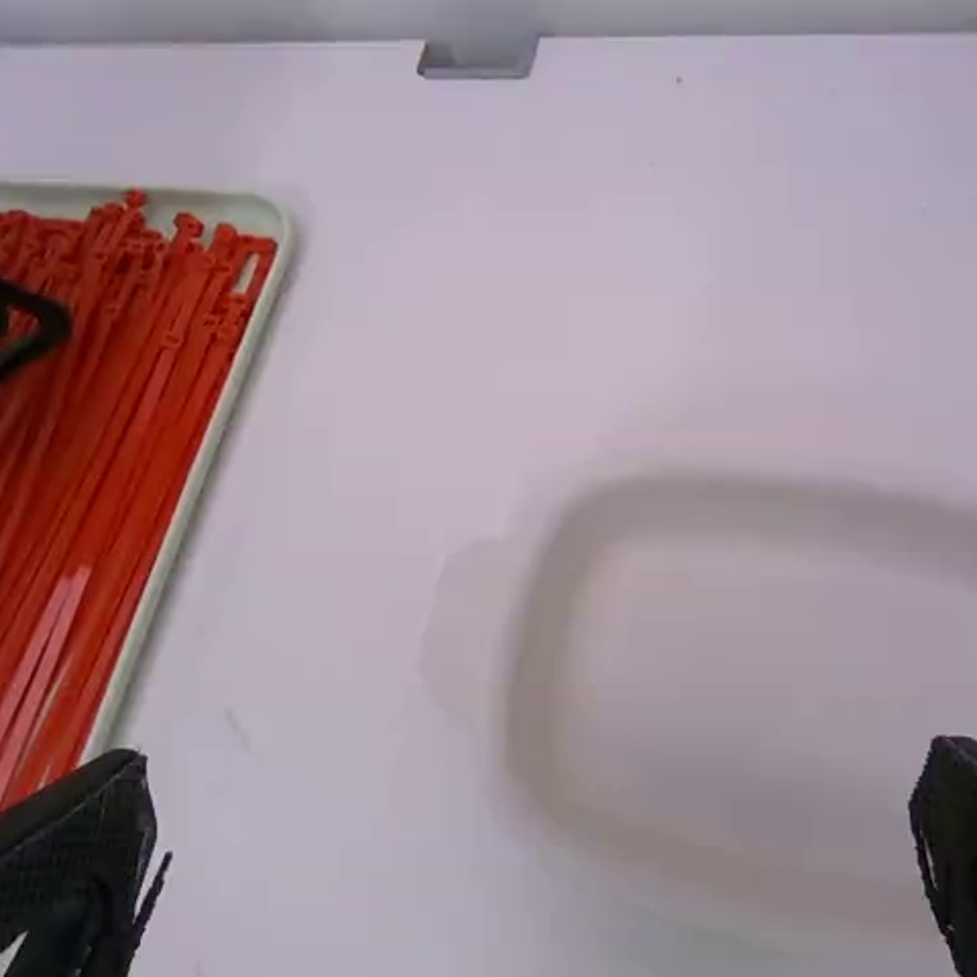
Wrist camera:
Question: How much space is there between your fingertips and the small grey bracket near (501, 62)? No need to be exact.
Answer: 43 centimeters, roughly.

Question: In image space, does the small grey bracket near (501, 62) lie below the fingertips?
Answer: No.

